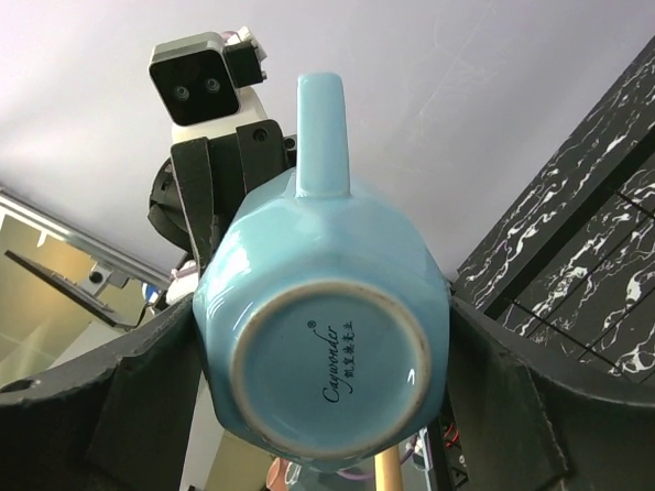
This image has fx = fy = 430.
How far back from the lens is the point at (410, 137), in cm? The camera is separated from the point at (410, 137) by 73.0 cm.
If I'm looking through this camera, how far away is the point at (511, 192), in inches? Measured from the camera, the point at (511, 192) is 29.7 in away.
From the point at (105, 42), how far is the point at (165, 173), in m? The point at (105, 42) and the point at (165, 173) sit about 0.529 m from each other.
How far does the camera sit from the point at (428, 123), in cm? The range from the camera to the point at (428, 123) is 71.9 cm.
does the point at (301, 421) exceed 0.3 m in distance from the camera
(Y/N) N
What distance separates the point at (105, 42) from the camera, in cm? The point at (105, 42) lies at roughly 69.0 cm from the camera.
